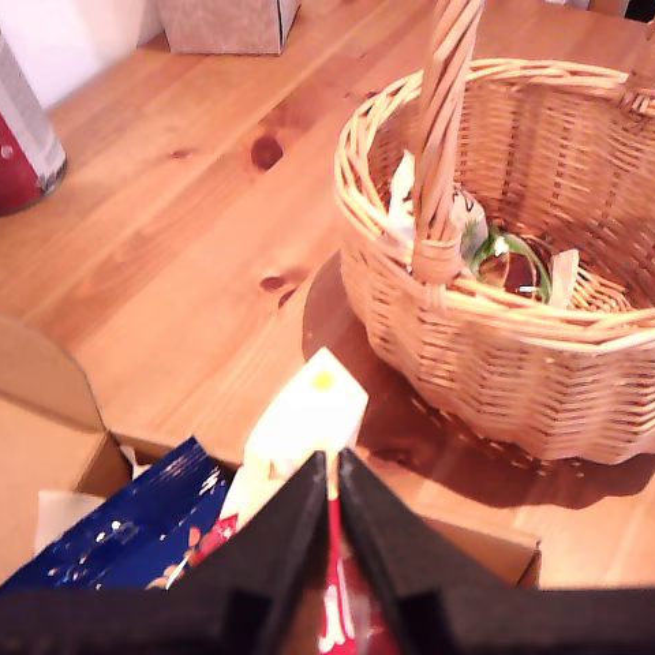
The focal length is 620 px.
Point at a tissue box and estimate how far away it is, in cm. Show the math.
Location: (199, 26)
Edges: (165, 27), (289, 27)
Size in pixels = 289 − 165 = 124 px
Actual size ≈ 11.8 cm
Distance from the camera = focal length × actual size ÷ size in pixels = 620 × 11.8 ÷ 124 = 59.0 cm
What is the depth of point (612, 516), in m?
0.309
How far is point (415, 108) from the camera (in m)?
0.355
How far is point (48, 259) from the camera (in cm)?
45.7
